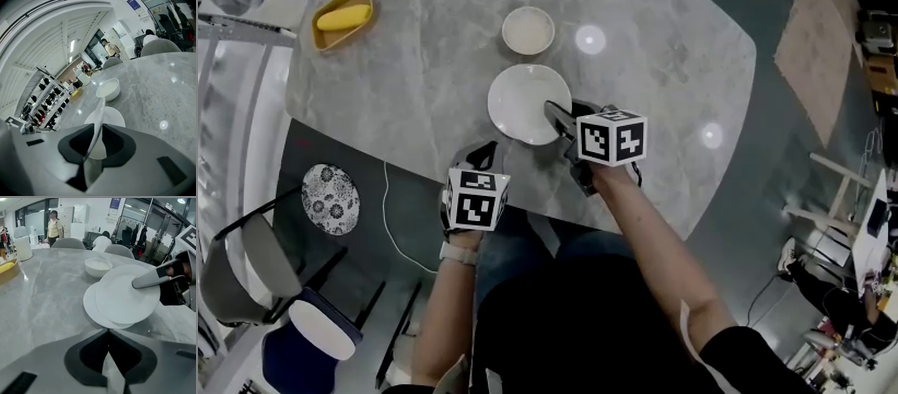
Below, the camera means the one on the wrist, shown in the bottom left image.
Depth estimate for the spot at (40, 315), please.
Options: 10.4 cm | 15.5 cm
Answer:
15.5 cm
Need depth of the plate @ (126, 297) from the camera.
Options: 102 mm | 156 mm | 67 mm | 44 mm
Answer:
156 mm
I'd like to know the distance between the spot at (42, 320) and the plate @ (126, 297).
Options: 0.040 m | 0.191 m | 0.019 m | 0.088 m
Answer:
0.191 m
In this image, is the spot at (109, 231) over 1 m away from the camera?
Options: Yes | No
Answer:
Yes
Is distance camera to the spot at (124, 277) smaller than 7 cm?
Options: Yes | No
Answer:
No
